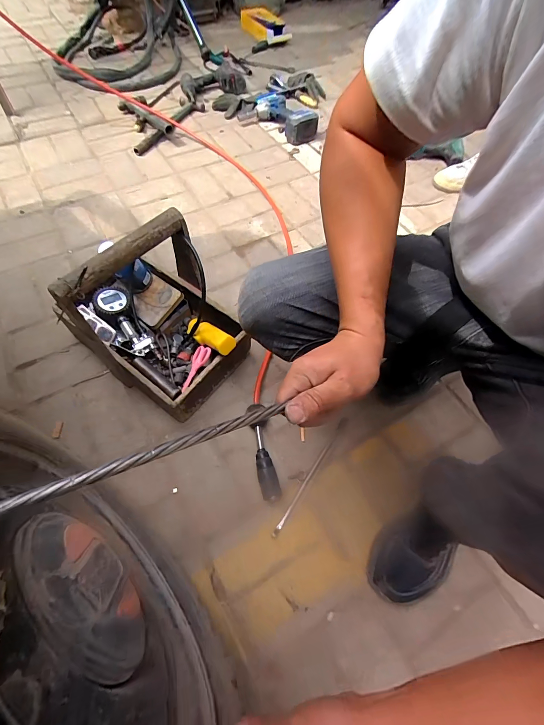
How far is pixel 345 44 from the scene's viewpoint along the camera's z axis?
1395 mm

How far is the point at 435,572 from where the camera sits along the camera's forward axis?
1.657 feet

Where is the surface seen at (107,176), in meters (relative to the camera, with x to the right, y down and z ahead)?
(-0.519, -0.586, 1.003)

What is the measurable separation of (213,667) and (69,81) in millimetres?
1886

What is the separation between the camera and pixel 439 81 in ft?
0.70

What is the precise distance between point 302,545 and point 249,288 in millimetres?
456

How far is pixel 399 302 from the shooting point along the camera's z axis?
39.0 cm

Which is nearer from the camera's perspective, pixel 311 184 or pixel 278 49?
pixel 311 184

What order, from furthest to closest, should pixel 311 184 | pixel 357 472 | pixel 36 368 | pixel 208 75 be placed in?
pixel 208 75, pixel 311 184, pixel 36 368, pixel 357 472

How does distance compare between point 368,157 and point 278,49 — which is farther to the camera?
point 278,49

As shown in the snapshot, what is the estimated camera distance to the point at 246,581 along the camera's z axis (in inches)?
20.97

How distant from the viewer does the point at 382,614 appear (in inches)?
20.47

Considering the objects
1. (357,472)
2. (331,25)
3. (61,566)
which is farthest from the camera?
(331,25)

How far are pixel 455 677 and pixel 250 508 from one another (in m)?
0.36

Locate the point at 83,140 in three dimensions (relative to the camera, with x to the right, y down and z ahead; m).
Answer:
(-0.659, -0.775, 1.105)

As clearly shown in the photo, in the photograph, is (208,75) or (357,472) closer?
(357,472)

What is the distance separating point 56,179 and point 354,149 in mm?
1088

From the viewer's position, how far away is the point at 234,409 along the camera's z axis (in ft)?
2.21

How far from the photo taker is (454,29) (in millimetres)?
188

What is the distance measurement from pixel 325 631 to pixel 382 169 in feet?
2.10

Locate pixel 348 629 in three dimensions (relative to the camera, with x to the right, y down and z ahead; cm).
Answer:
(12.2, 42.5, 50.9)

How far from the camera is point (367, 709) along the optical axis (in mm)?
289

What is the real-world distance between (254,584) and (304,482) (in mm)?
185
